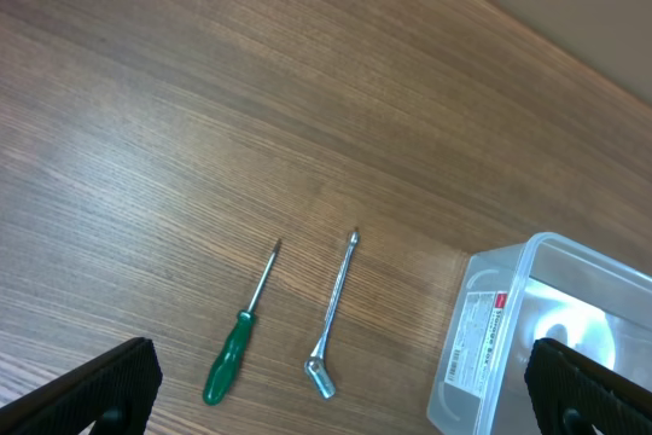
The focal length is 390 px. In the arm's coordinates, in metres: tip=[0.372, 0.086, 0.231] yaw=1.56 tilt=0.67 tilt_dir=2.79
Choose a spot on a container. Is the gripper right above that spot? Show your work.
Container: at (545, 289)
Going straight down, the gripper lands at: (269, 305)
Gap right in the image ~ 0.280 m
Gap up in the image ~ 0.015 m
Image right, in the arm's axes = (cos(yaw), sin(yaw)) = (cos(1.56), sin(1.56)) = (0.011, 1.000)
Image up, in the arm's axes = (-sin(yaw), cos(yaw)) = (-1.000, 0.011)
Move = gap right * image right + gap up * image up = 0.280 * (0.011, 1.000) + 0.015 * (-1.000, 0.011) = (-0.012, 0.280) m
Goal = tip + move = (0.372, 0.086) + (-0.012, 0.280) = (0.360, 0.366) m
Distance to move = sqrt((-0.012)**2 + 0.280**2) = 0.280 m
Lined up (within 0.02 m)? 0.280 >= 0.02, so no
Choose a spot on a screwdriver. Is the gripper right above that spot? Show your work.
Screwdriver: at (222, 373)
Going straight down, the gripper lands at: (269, 305)
Gap right in the image ~ -0.034 m
Gap up in the image ~ -0.052 m
Image right, in the arm's axes = (cos(yaw), sin(yaw)) = (cos(1.56), sin(1.56)) = (0.011, 1.000)
Image up, in the arm's axes = (-sin(yaw), cos(yaw)) = (-1.000, 0.011)
Move = gap right * image right + gap up * image up = -0.034 * (0.011, 1.000) + (-0.052) * (-1.000, 0.011) = (0.052, -0.035) m
Goal = tip + move = (0.372, 0.086) + (0.052, -0.035) = (0.424, 0.051) m
Distance to move = sqrt(0.052**2 + (-0.035)**2) = 0.063 m
Lined up (within 0.02 m)? 0.063 >= 0.02, so no
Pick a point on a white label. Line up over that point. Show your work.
White label: at (478, 325)
Going straight down, the gripper lands at: (269, 305)
Gap right in the image ~ 0.162 m
Gap up in the image ~ -0.013 m
Image right, in the arm's axes = (cos(yaw), sin(yaw)) = (cos(1.56), sin(1.56)) = (0.011, 1.000)
Image up, in the arm's axes = (-sin(yaw), cos(yaw)) = (-1.000, 0.011)
Move = gap right * image right + gap up * image up = 0.162 * (0.011, 1.000) + (-0.013) * (-1.000, 0.011) = (0.015, 0.162) m
Goal = tip + move = (0.372, 0.086) + (0.015, 0.162) = (0.387, 0.248) m
Distance to move = sqrt(0.015**2 + 0.162**2) = 0.163 m
Lined up before moving (within 0.02 m)? 0.163 >= 0.02, so no
